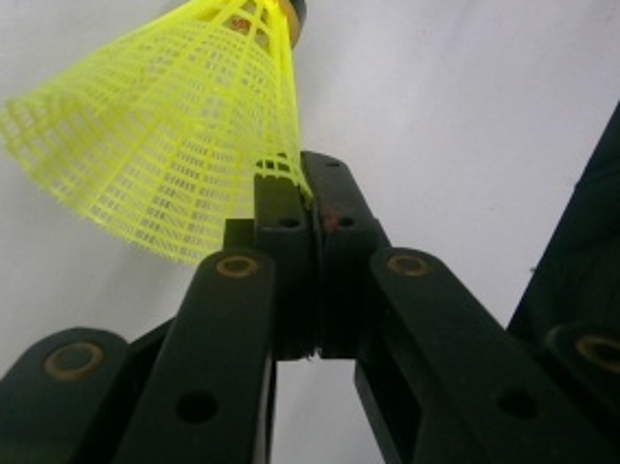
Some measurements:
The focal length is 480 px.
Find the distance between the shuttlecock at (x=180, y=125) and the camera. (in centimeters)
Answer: It's 10.6 centimeters away.
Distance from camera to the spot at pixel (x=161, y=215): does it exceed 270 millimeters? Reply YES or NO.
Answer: NO
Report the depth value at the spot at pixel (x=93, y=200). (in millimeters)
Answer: The spot at pixel (x=93, y=200) sits about 114 millimeters away.
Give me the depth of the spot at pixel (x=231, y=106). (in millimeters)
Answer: The depth is 100 millimeters.
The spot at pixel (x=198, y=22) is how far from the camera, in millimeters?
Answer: 96 millimeters or so.
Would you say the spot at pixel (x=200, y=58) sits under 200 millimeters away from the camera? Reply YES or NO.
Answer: YES
